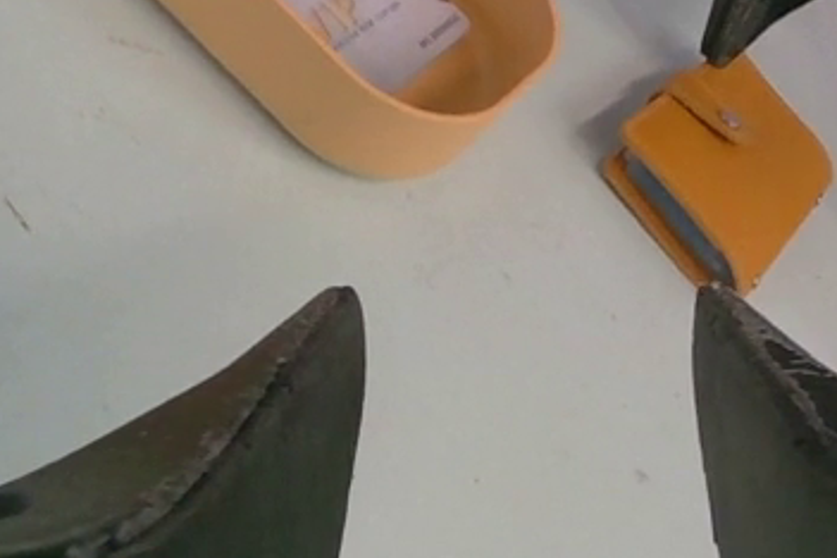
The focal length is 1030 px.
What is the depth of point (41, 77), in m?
0.278
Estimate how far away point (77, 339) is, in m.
0.248
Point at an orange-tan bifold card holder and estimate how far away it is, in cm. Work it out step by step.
Position in the image: (718, 170)
Endpoints: (655, 96), (786, 244)
Apparent size = sqrt((786 - 655)^2 + (244 - 96)^2) = 198 px
Real size: about 7.6 cm
Distance = focal length * real size / apparent size = 1030 * 7.6 / 198 = 39.5 cm
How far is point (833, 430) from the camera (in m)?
0.090
